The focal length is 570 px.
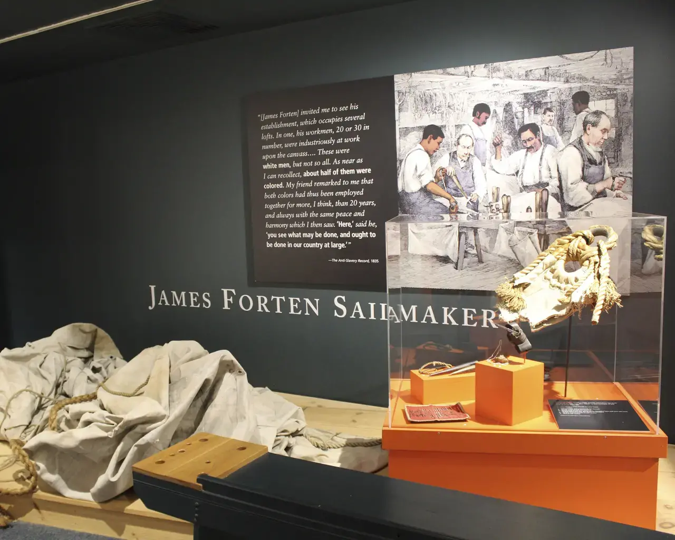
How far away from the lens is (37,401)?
8.43 feet

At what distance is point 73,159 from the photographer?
401 centimetres

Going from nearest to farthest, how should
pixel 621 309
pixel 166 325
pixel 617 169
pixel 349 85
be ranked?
pixel 621 309 → pixel 617 169 → pixel 349 85 → pixel 166 325

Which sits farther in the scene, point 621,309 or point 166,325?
point 166,325

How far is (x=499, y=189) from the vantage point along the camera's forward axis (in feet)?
8.98

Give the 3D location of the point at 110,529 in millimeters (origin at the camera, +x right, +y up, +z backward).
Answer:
(-834, -955, -2084)

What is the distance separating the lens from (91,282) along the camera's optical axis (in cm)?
406

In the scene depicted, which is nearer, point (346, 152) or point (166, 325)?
point (346, 152)

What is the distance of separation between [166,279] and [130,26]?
5.06ft

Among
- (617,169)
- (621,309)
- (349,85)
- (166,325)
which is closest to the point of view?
(621,309)

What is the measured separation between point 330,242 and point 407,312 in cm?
101

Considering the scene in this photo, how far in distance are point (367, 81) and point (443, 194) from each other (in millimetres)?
728

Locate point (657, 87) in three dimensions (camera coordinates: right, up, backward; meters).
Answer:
(1.38, 0.78, -2.44)

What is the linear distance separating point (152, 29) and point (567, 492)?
306 centimetres

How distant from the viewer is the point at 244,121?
334 cm

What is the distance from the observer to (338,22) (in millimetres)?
3031

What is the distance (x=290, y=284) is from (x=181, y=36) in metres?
1.59

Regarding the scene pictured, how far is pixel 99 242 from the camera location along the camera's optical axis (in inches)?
157

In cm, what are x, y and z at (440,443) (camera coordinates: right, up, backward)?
(35, -60, -196)

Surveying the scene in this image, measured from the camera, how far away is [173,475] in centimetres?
82

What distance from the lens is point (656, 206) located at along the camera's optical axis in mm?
2512

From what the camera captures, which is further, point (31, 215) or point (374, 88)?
point (31, 215)

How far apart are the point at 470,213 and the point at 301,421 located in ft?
4.30
